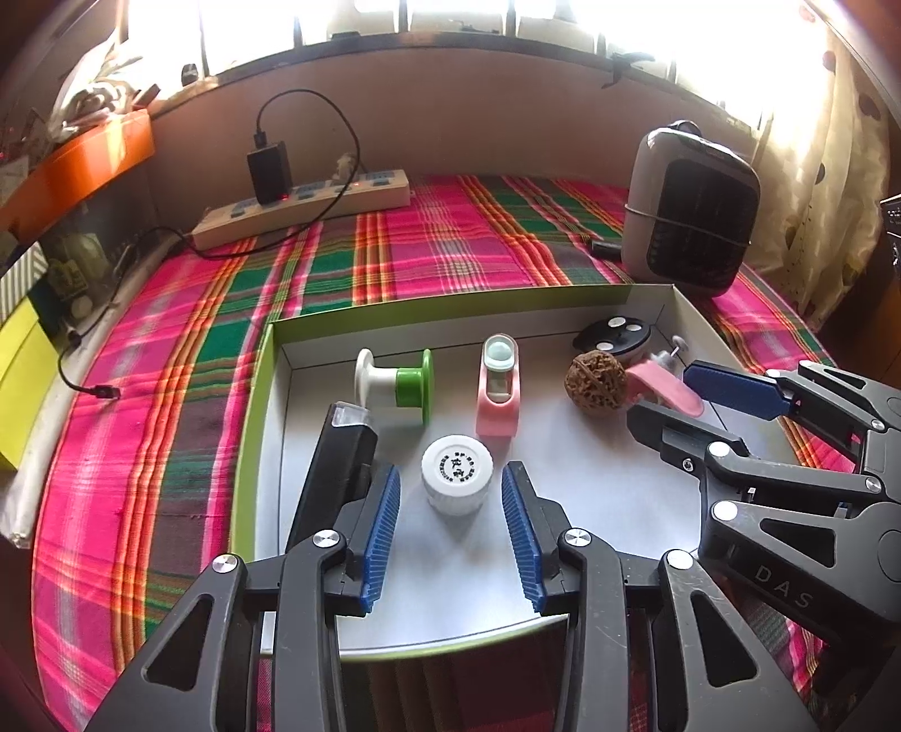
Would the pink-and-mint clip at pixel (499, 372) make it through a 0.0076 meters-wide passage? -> No
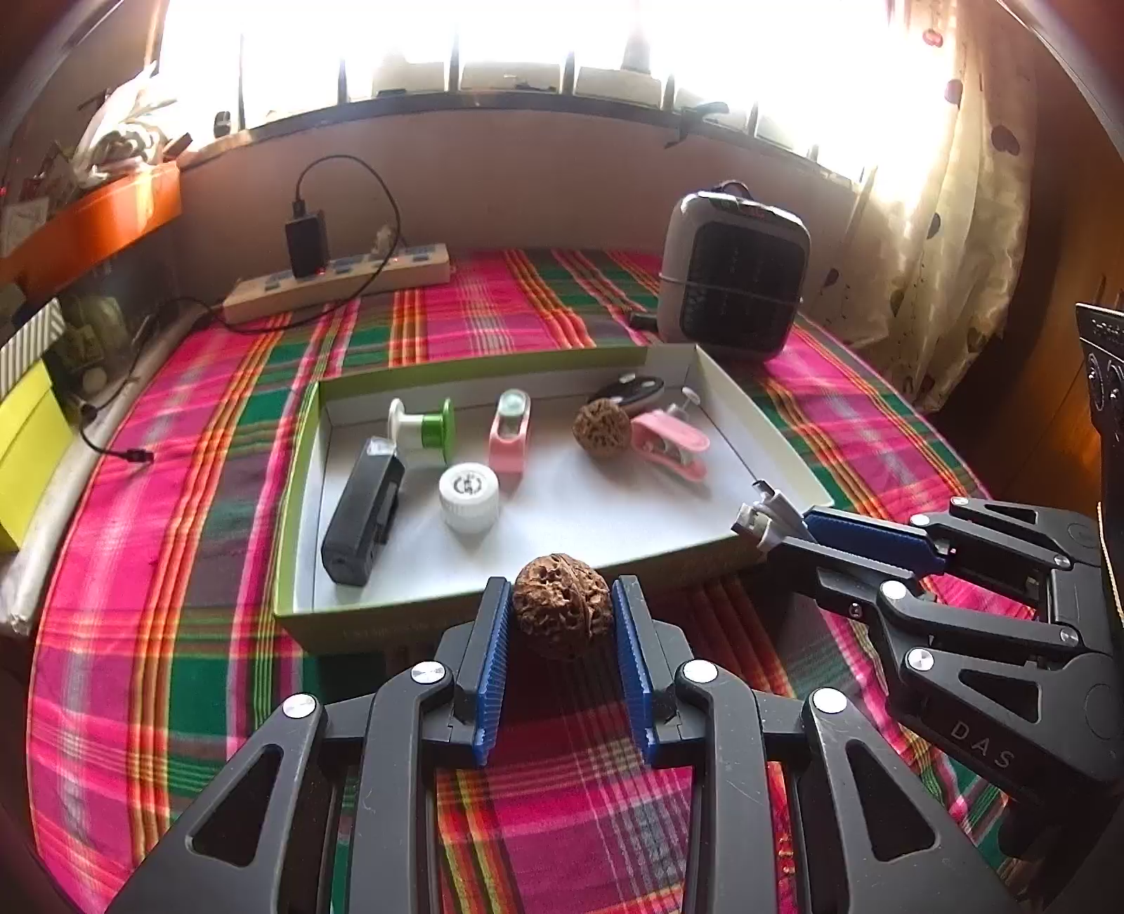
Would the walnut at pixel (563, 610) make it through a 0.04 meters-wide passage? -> Yes
